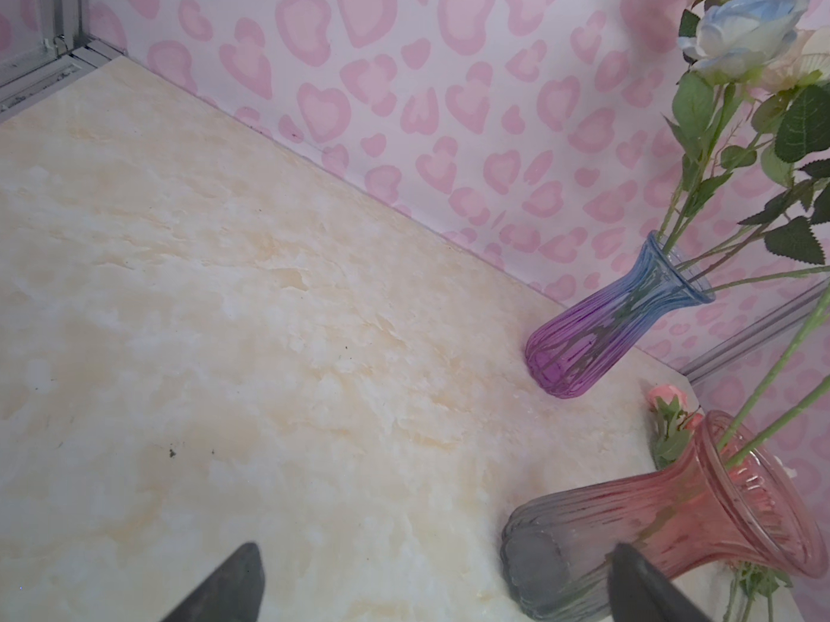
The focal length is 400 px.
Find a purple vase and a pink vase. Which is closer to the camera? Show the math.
Purple vase: at (575, 347), depth ≈ 52.4 cm
Pink vase: at (698, 513), depth ≈ 25.4 cm
Depths: 25.4 < 52.4
Closer: pink vase
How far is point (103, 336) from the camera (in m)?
0.30
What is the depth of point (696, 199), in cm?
40.5
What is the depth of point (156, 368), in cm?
30.4
